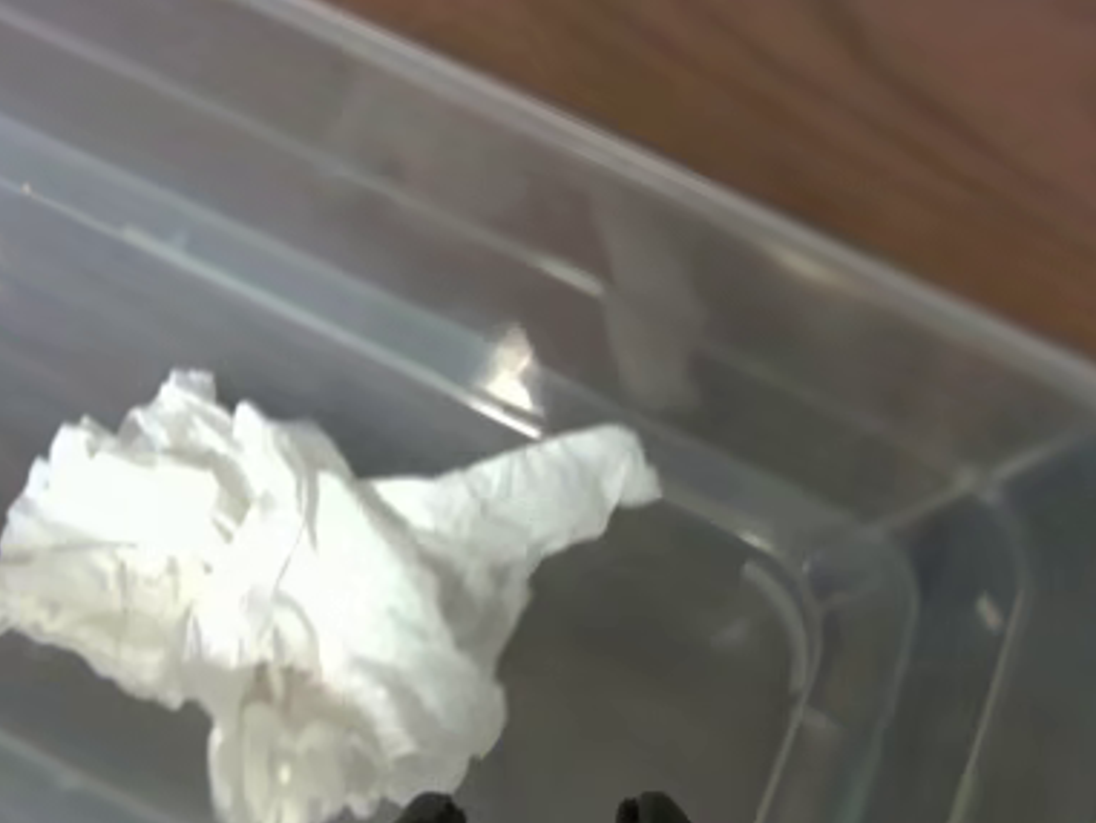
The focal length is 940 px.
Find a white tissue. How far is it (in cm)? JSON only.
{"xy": [274, 591], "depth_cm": 17.5}
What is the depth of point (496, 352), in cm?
22.7
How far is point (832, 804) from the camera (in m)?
0.211
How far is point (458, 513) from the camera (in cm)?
18.4
